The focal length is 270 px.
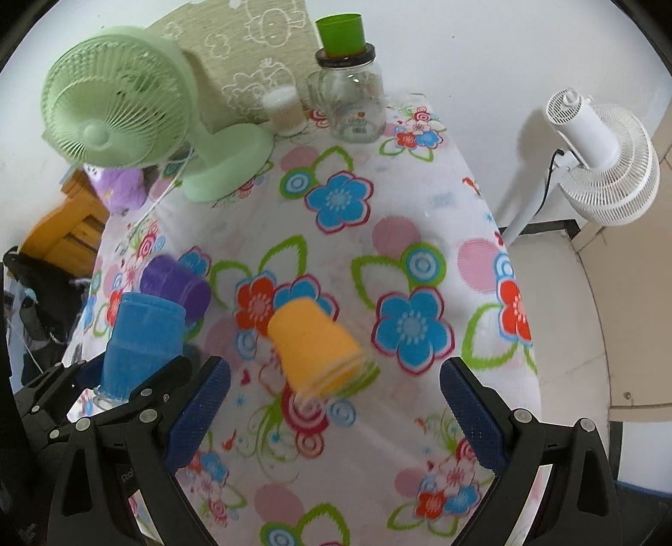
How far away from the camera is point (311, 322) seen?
8.30 inches

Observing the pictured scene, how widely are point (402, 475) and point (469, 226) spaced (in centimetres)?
27.4

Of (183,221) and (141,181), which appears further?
(141,181)

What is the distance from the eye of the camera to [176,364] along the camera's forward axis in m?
0.13

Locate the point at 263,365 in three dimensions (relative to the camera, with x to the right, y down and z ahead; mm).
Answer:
(-76, 96, 258)

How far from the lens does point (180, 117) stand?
211 mm

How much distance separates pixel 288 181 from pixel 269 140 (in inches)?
4.19

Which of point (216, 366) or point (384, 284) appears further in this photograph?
point (384, 284)

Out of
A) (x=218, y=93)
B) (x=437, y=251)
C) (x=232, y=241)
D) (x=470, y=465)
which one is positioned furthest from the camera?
(x=218, y=93)

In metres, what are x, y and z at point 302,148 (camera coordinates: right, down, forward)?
(-0.050, -0.190, 0.370)

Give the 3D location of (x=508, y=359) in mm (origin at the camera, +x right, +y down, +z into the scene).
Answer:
(172, 84, 212)

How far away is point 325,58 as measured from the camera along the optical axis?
0.24m

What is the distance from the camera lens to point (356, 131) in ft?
1.06

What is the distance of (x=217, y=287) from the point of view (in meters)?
0.30

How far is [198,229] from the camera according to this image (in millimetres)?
352

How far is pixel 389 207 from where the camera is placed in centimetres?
30.1

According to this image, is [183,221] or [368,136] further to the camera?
[183,221]

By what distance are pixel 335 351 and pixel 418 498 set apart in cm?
17.8

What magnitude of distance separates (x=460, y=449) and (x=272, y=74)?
1.873 feet

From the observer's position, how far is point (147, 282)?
0.824 ft

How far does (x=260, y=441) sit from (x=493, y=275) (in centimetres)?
30.3

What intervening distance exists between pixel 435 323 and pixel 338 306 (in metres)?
0.10

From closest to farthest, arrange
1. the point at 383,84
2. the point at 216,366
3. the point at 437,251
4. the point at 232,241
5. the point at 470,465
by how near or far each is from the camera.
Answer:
the point at 216,366
the point at 470,465
the point at 437,251
the point at 232,241
the point at 383,84
